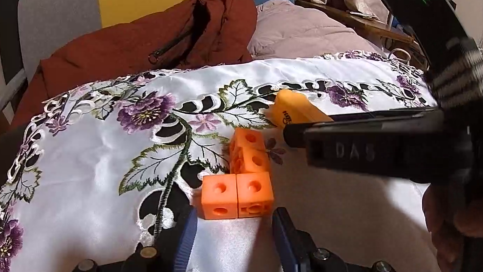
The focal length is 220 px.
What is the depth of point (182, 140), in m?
0.174
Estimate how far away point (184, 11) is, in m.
0.477
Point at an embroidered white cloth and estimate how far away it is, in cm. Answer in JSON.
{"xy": [104, 171], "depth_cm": 15.2}
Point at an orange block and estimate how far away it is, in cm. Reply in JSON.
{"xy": [256, 198], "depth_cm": 11.7}
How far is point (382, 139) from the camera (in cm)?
6.8
